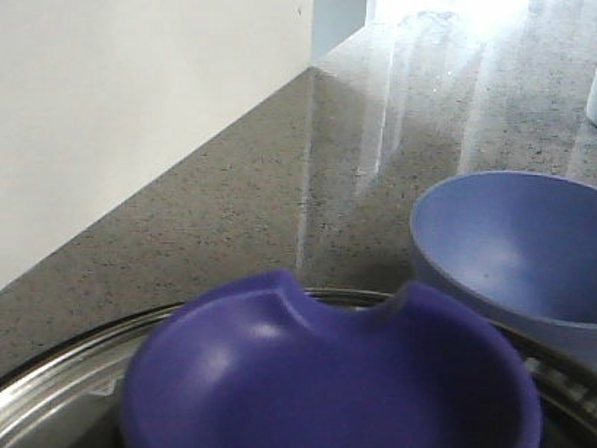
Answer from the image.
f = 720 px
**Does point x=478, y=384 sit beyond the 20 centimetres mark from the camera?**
nope

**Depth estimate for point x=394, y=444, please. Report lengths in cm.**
The z-distance from the camera to point x=394, y=444 is 10.7 centimetres.

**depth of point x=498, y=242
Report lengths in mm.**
The distance between the lens and point x=498, y=242 is 442 millimetres.

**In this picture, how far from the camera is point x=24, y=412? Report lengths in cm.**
From the lens, point x=24, y=412 is about 16.4 centimetres away.

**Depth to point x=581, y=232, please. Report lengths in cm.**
Point x=581, y=232 appears at a camera distance of 43.8 centimetres.

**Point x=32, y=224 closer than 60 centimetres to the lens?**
yep

